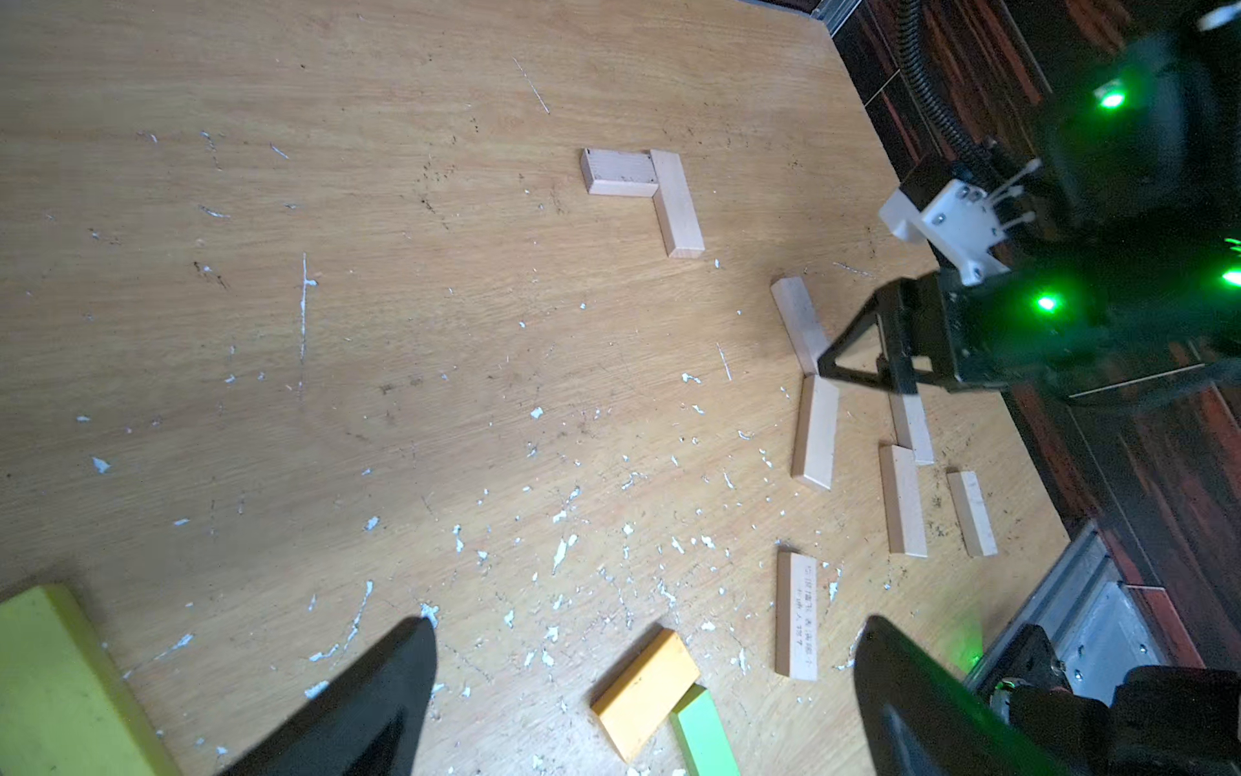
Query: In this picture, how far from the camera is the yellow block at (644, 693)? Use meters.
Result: 0.246 meters
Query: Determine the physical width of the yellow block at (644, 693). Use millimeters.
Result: 33 millimeters
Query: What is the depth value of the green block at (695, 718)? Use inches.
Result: 10.1 inches
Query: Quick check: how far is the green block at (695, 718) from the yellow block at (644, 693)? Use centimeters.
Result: 3.9 centimeters
